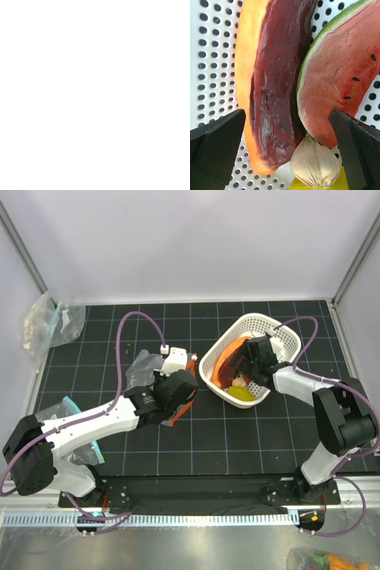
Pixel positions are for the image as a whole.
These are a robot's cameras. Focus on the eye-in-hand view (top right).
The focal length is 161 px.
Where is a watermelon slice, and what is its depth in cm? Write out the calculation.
Location: (352, 66)
Opposite edges: (325, 37), (378, 74)
Apparent size = √((378 − 325)² + (74 − 37)²) = 65 px
True size ≈ 5.2 cm
Distance from the camera = focal length × true size ÷ apparent size = 161 × 5.2 ÷ 65 = 12.9 cm
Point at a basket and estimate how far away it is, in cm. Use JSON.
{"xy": [201, 58], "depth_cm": 16.1}
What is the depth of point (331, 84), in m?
0.14
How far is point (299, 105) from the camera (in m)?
0.15
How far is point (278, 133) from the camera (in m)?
0.17
